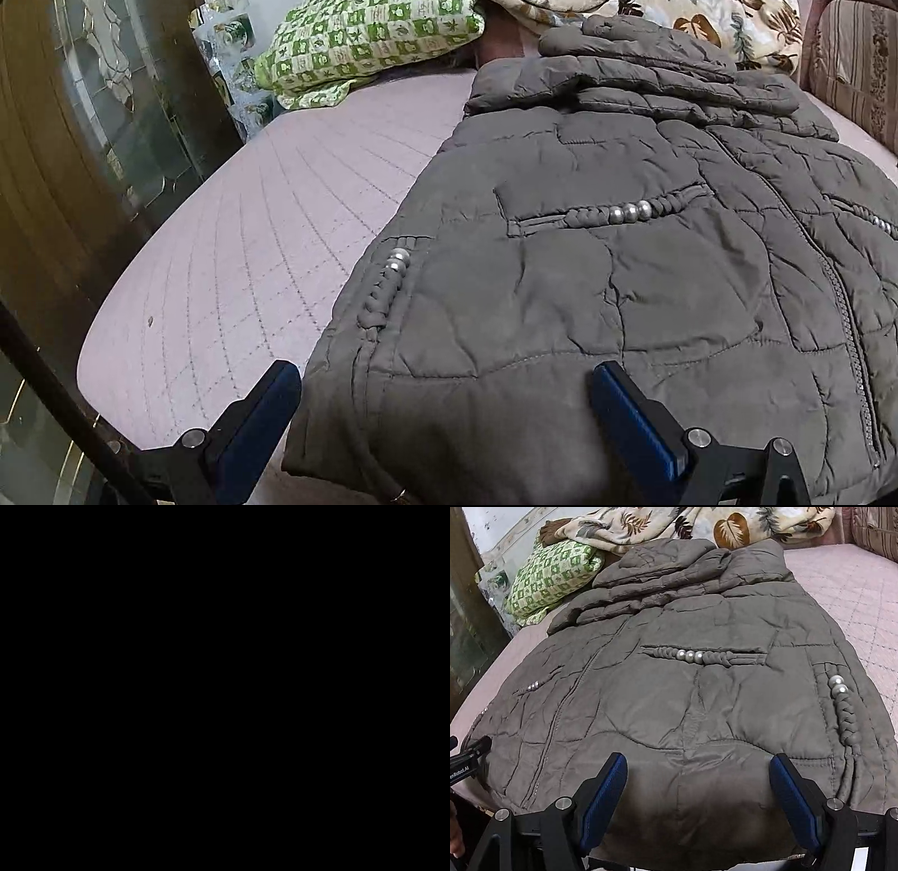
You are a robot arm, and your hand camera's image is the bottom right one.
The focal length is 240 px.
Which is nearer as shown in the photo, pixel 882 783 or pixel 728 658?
pixel 882 783

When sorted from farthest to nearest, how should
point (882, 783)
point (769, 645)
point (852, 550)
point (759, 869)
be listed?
point (852, 550) → point (759, 869) → point (769, 645) → point (882, 783)

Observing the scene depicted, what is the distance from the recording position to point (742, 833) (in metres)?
0.101

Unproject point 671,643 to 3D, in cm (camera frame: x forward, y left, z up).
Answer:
(23.8, 0.3, 4.7)

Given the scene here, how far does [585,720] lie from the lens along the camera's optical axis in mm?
195

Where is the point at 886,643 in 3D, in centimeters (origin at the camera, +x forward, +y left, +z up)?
(16.8, -22.0, 5.1)

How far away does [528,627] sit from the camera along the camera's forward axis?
83.4 centimetres

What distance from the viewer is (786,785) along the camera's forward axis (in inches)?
3.37

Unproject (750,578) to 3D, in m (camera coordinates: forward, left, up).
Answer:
(0.309, -0.110, 0.167)

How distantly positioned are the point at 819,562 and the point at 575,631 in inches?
20.87

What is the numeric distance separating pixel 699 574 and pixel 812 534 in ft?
1.547

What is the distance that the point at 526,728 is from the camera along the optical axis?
229 mm

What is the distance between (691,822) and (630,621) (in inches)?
12.24

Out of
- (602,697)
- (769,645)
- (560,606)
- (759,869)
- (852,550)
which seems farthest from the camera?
(560,606)

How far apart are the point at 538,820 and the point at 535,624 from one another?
95.9 centimetres

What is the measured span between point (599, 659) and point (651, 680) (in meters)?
0.103

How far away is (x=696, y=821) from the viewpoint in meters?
0.114

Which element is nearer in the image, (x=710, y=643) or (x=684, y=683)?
(x=684, y=683)

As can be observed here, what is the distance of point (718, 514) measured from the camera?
561 mm

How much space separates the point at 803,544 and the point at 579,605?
64.9 centimetres

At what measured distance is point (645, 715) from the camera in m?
0.176

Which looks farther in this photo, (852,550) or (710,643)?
(852,550)

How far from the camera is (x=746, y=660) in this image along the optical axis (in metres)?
0.182
